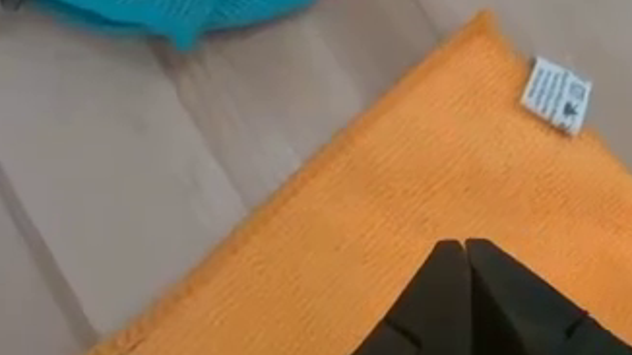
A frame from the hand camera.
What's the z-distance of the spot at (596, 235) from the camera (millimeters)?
Depth: 180 millimeters.
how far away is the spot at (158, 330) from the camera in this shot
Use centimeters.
It's about 15.2 centimeters away.
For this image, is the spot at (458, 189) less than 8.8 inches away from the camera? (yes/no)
Yes.
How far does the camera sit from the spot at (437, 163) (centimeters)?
Roughly 17.7 centimeters from the viewpoint.
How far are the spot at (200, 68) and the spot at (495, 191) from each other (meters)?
My estimate is 0.089 meters.
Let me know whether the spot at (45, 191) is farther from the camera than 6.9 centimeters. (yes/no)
Yes.
